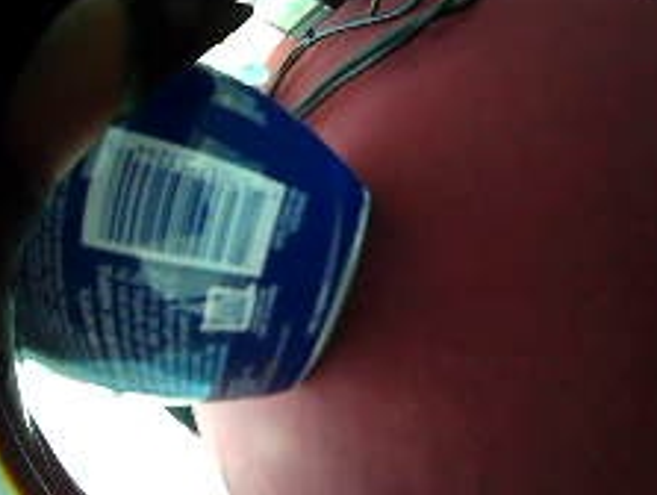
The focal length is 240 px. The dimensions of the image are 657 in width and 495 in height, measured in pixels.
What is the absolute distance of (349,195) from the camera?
0.229 feet

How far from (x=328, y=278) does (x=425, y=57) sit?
3.43 inches

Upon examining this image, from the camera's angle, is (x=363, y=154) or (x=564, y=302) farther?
(x=363, y=154)

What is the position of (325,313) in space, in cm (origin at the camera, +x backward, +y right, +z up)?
(-7.2, -0.1, -2.0)

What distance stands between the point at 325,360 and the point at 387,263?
0.04 metres

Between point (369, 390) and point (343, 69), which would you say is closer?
point (369, 390)

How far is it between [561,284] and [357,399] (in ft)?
0.21

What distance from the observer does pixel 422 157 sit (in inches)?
2.47

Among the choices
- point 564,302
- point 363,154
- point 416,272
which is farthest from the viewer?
point 363,154

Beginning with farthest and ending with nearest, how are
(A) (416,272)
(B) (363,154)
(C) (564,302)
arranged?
(B) (363,154) > (A) (416,272) > (C) (564,302)

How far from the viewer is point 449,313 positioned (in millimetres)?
51

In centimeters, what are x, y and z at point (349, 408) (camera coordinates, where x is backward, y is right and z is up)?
(-6.8, 0.5, -5.3)

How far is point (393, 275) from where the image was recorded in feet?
0.21

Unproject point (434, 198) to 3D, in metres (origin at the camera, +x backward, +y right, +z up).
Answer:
(-0.058, 0.028, 0.013)

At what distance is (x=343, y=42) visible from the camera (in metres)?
0.13

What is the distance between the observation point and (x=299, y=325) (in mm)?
68

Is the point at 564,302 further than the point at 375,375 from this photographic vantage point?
No

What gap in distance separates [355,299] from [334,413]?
0.143 feet

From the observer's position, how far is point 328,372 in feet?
0.26

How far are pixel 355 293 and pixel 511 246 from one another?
1.89 inches

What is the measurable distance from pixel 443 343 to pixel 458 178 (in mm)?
41

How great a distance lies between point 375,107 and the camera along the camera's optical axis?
82mm

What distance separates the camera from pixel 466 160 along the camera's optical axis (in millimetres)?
52
